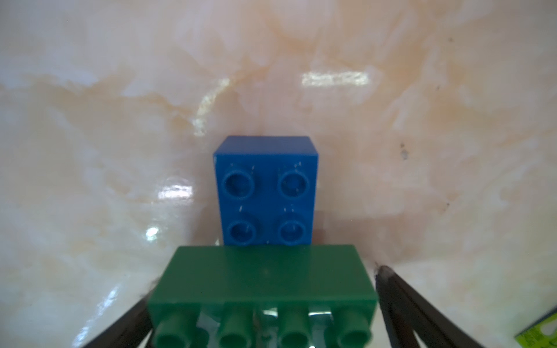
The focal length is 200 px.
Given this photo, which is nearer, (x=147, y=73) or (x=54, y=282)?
(x=147, y=73)

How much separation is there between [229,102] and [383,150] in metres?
0.064

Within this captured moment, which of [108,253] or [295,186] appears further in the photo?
[108,253]

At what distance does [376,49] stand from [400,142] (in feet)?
0.113

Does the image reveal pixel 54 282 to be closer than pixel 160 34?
No

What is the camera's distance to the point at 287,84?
7.0 centimetres

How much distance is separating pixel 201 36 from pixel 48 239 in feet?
0.370

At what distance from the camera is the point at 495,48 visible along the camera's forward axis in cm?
6.8

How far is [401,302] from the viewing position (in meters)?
0.081

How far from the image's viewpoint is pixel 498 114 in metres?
0.076

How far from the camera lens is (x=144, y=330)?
7.1 centimetres

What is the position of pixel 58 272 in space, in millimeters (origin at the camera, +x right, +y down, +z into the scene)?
(-112, 48, 99)

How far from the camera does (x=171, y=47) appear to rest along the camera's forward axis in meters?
0.065

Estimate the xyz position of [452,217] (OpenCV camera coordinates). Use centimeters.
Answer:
(8.4, 2.0, 9.3)

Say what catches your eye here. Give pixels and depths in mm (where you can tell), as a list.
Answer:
- green lego brick (261, 283)
- dark blue brick (267, 190): 67 mm

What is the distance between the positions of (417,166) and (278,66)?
0.227 feet

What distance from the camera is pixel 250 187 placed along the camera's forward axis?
0.210 ft

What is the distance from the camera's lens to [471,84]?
7.2 cm
